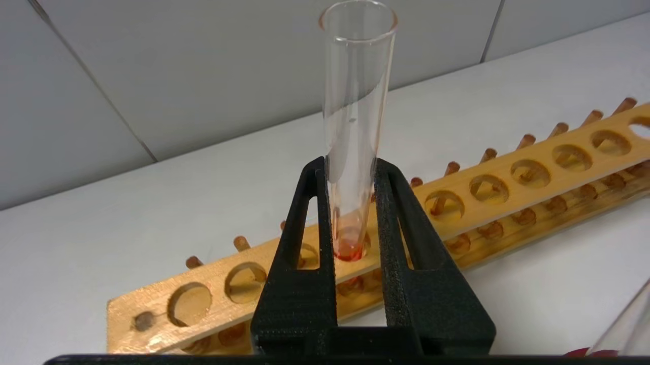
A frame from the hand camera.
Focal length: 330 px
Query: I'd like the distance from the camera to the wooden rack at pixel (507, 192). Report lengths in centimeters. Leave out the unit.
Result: 18.9
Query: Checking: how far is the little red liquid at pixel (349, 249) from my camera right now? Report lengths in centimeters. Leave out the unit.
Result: 15.9
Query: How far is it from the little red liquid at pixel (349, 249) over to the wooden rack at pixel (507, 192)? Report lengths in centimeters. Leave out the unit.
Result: 10.2
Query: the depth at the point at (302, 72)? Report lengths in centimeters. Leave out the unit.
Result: 33.1
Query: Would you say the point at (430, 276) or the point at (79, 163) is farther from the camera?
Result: point at (79, 163)
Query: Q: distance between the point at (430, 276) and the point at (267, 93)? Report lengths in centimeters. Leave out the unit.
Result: 29.3
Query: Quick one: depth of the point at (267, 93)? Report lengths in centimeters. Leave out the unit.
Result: 33.7
